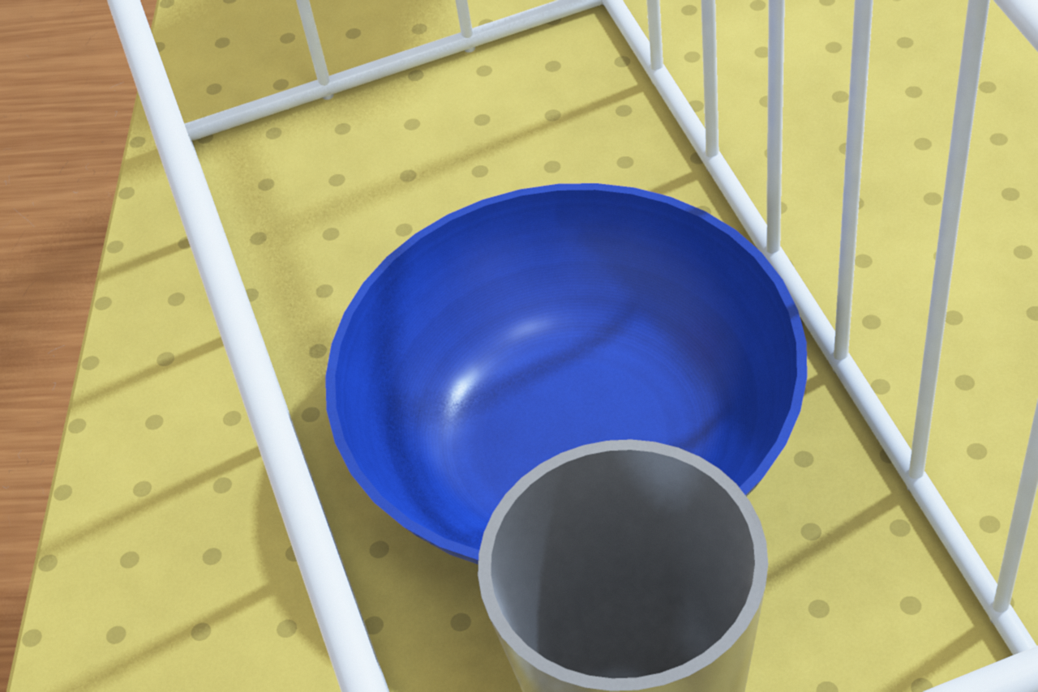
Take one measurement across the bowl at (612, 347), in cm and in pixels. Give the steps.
True size ≈ 14.6 cm
Edge pixels: (329, 419), (793, 302)
Size in pixels = √((793 - 329)² + (419 - 302)²) = 479 px
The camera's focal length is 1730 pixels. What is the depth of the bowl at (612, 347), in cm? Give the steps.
Depth = focal length · true size / size in pixels = 1730 · 14.6 / 479 = 52.7 cm
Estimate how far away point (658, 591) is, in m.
0.462
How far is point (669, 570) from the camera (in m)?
0.454
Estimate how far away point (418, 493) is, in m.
0.534
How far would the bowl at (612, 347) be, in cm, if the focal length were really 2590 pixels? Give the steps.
Depth = focal length · true size / size in pixels = 2590 · 14.6 / 479 = 78.9 cm
